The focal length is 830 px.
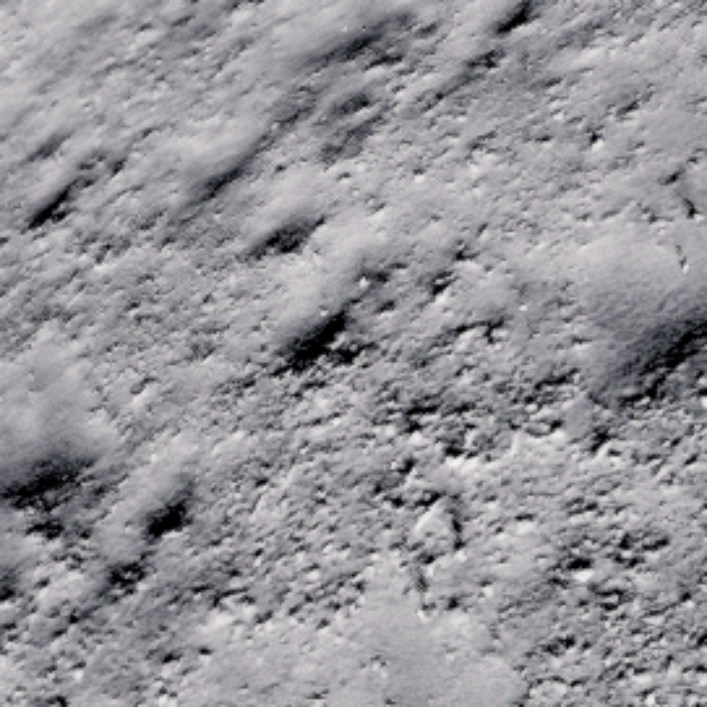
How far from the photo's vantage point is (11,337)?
7.42 metres

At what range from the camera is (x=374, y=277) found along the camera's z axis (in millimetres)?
5293

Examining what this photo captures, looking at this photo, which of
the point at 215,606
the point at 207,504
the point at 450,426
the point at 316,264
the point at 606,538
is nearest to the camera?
the point at 606,538

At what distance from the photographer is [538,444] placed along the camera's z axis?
4103mm

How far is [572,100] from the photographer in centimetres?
511

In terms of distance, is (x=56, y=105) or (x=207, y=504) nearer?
(x=207, y=504)

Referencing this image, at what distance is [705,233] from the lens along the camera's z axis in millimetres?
4118

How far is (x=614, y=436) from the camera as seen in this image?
3900 millimetres

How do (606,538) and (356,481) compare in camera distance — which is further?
(356,481)

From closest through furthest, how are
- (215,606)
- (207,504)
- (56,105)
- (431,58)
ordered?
1. (215,606)
2. (207,504)
3. (431,58)
4. (56,105)

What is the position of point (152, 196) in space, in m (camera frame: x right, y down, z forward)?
(-1.69, -1.37, 7.26)

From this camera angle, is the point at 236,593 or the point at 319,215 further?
the point at 319,215

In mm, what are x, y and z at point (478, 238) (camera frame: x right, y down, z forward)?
(771, -708, 4960)

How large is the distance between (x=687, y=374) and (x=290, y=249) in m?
2.99

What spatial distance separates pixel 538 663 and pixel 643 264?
6.59 ft

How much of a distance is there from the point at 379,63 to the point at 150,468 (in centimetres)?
344

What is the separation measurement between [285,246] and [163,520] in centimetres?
198

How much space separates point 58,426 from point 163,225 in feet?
5.82

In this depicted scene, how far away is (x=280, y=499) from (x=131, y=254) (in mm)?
3056

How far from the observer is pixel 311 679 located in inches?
166

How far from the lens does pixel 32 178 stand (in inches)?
342

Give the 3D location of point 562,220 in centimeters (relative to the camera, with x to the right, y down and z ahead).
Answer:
(122, -78, 467)

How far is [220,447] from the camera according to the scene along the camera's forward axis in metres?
5.32
